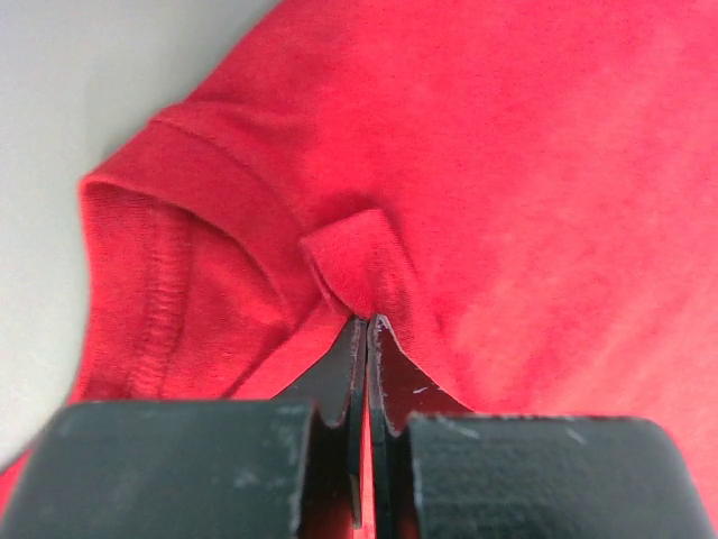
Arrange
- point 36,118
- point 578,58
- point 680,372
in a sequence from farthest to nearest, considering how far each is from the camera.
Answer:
point 680,372
point 578,58
point 36,118

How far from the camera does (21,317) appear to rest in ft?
0.437

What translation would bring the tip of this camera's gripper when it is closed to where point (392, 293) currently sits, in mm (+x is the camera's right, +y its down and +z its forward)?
(8, -11, 1)

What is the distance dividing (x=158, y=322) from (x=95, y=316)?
0.061 feet

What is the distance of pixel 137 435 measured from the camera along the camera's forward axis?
0.033 metres

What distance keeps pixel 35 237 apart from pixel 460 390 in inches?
6.04

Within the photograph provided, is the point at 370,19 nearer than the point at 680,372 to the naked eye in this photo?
Yes

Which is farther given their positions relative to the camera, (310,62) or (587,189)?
(587,189)

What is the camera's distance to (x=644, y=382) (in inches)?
7.90

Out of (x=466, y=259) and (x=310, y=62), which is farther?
(x=466, y=259)

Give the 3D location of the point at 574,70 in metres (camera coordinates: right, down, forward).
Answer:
(0.067, -0.064, 0.138)

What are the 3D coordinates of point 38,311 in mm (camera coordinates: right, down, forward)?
(-101, 13, 134)

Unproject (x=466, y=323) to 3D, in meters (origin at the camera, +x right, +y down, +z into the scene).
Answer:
(0.038, 0.020, 0.165)

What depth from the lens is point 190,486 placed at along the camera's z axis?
0.031 metres

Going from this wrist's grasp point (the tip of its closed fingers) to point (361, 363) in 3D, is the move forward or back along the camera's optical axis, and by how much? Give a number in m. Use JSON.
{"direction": "back", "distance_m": 0.048}

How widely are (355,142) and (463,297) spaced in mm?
69

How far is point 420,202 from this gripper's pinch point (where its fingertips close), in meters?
0.045

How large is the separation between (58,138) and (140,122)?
22 mm

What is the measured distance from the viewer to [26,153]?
0.386 feet

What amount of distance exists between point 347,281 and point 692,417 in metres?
0.198

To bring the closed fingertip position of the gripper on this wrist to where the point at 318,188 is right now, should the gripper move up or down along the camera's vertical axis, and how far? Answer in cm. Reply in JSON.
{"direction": "up", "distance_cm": 4.5}

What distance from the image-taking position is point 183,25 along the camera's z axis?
115 millimetres

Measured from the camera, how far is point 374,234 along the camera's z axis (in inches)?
5.60

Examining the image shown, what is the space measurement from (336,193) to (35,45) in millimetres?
86

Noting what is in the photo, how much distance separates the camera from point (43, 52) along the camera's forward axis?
0.111 meters

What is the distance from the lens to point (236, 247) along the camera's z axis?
0.137 metres

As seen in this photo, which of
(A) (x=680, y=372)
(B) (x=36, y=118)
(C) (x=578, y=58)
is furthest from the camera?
(A) (x=680, y=372)
